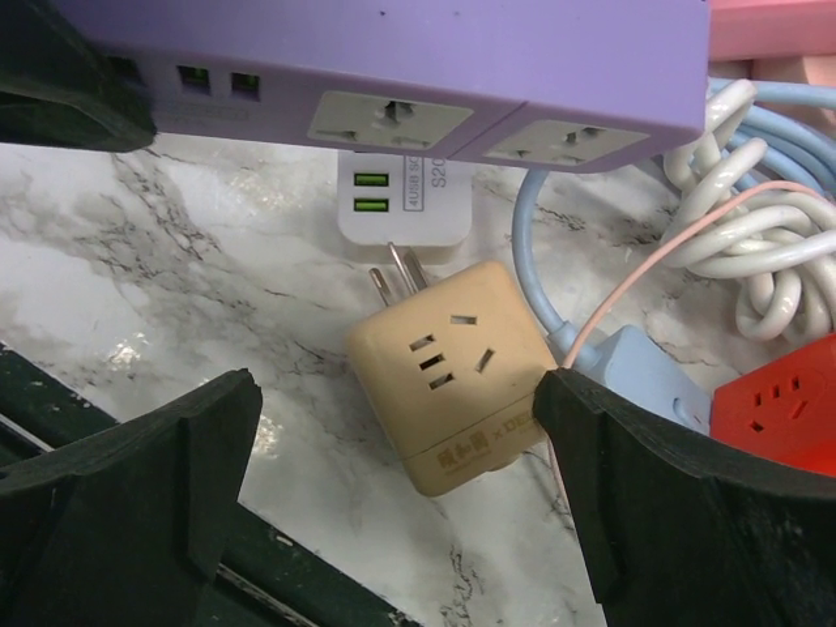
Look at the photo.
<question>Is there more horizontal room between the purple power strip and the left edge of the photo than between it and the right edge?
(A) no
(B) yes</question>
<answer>A</answer>
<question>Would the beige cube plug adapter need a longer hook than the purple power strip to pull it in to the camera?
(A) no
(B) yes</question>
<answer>B</answer>
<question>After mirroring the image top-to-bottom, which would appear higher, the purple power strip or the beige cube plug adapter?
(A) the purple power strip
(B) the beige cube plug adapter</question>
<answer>B</answer>
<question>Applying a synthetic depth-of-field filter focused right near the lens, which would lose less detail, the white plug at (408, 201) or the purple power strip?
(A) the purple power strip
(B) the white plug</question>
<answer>A</answer>
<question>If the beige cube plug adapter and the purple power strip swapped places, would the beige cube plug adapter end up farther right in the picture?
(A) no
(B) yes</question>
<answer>A</answer>
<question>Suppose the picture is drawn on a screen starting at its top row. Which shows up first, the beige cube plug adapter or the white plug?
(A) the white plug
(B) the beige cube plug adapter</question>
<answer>A</answer>
